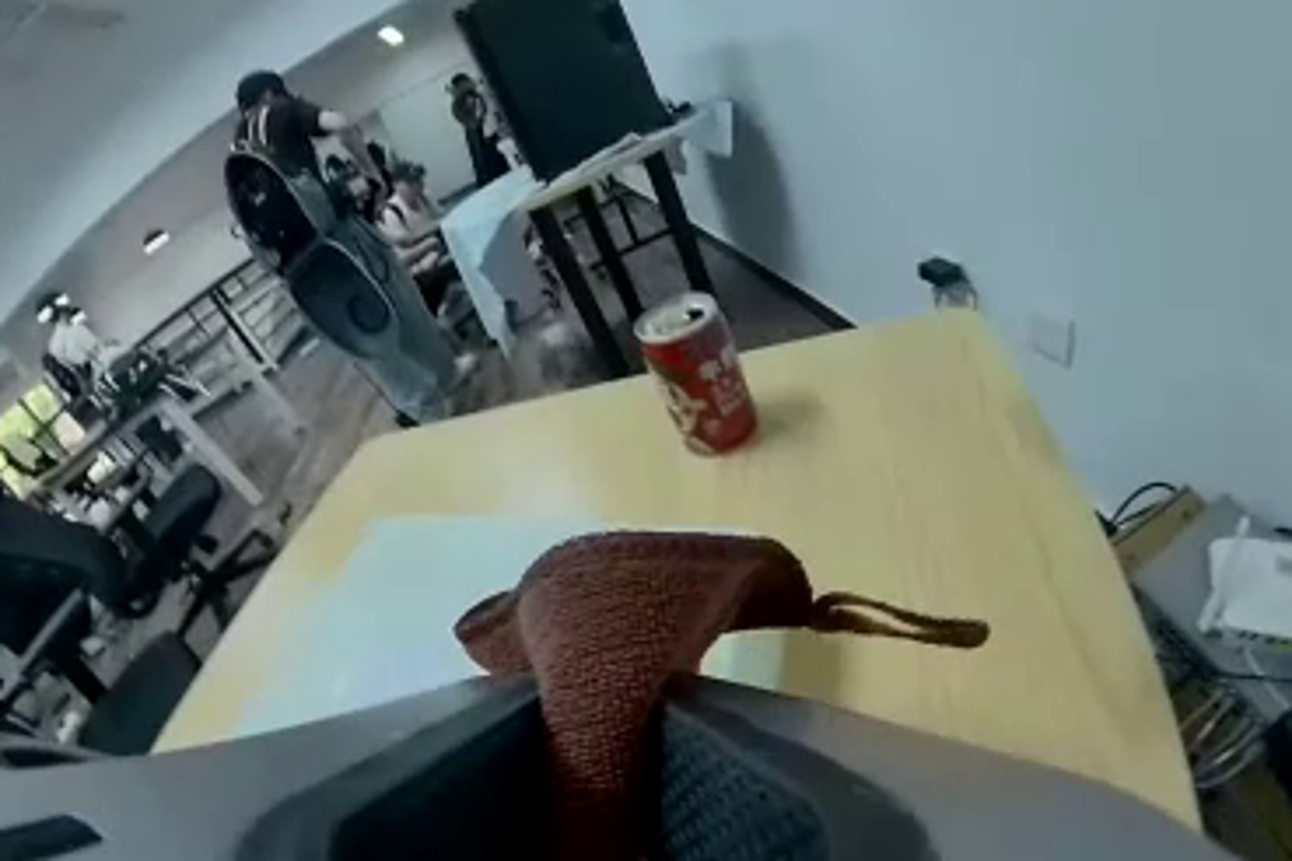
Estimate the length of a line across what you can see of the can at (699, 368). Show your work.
True size ≈ 9.6 cm
Endpoints: (668, 303), (736, 446)
Apparent size = √((736 - 668)² + (446 - 303)²) = 158 px
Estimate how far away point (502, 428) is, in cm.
47.6
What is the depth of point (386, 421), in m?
2.631
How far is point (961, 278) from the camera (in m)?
0.905
